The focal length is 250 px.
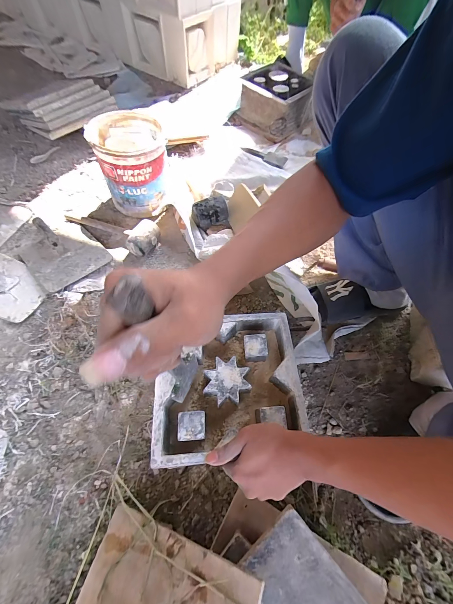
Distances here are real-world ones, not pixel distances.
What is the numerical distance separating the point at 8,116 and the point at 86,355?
3.146ft

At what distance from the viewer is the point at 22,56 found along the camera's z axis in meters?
1.100

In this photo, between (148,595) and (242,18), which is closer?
(148,595)

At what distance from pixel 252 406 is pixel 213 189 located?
645 mm

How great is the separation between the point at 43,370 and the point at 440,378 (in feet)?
2.570

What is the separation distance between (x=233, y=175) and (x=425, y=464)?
84.2 cm

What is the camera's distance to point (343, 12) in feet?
2.546

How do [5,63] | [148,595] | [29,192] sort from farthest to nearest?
[5,63], [29,192], [148,595]

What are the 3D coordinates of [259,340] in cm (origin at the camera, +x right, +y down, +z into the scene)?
(5.8, 6.7, 43.4)

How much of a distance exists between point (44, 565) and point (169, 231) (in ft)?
2.333

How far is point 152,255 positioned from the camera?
68.6cm

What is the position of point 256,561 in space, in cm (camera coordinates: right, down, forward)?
(4.3, 35.7, 33.4)

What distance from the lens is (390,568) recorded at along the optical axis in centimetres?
37.4

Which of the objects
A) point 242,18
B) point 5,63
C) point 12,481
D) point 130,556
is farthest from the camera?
point 242,18

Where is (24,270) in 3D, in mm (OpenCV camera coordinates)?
(-496, -76, 648)

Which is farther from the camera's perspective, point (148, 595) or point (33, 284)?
point (33, 284)

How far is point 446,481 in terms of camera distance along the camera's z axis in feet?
0.619

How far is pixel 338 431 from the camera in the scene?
1.583 feet

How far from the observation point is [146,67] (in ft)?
3.525

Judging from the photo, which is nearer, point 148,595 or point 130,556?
point 148,595

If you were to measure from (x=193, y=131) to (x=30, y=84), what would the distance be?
26.89 inches

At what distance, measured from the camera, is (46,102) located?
32.96 inches

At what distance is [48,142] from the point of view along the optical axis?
0.874 m
